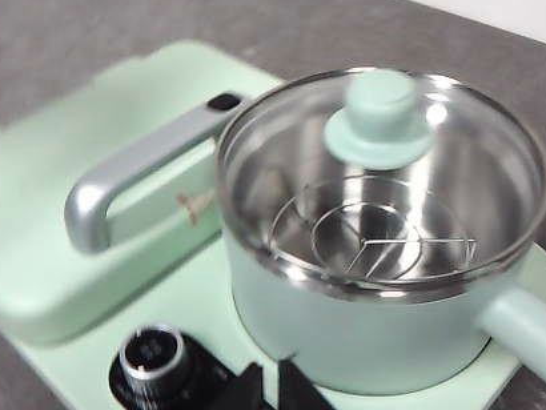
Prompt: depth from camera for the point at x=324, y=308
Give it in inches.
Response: The camera is 10 in from the point at x=324, y=308.

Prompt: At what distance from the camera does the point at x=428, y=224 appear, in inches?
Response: Around 13 in.

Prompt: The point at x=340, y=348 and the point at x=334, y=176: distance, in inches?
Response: Somewhere around 4 in.

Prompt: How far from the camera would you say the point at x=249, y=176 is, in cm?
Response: Looks like 33 cm.

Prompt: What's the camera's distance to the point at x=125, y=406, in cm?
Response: It's roughly 30 cm from the lens.

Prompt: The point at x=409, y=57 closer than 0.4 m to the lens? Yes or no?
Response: No.

